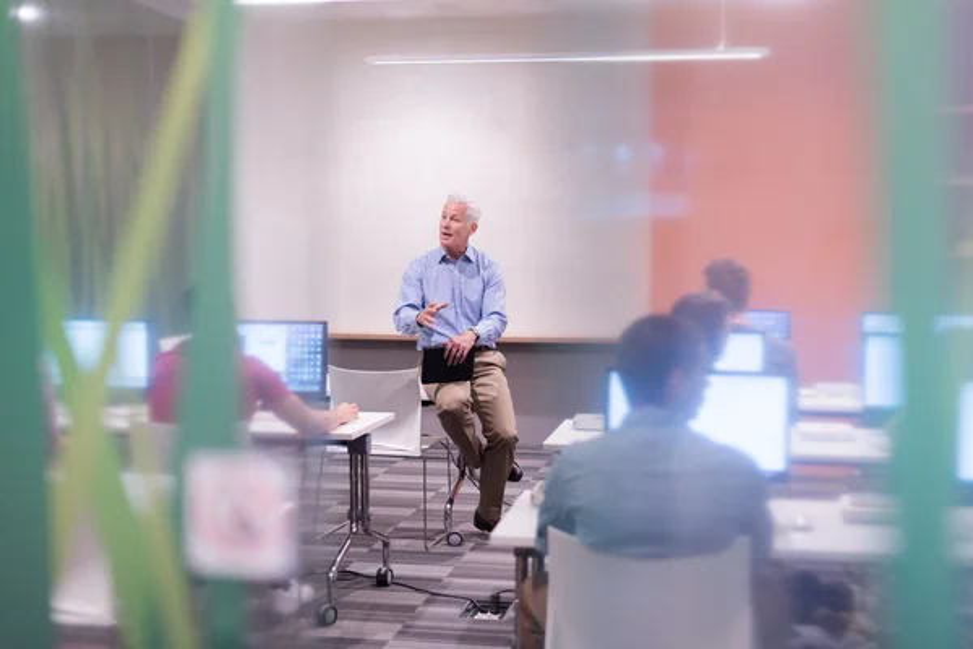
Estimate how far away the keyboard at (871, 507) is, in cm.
162.5
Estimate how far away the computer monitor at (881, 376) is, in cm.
158.8
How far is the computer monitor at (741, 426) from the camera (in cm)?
229.3
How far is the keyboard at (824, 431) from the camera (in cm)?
170.9
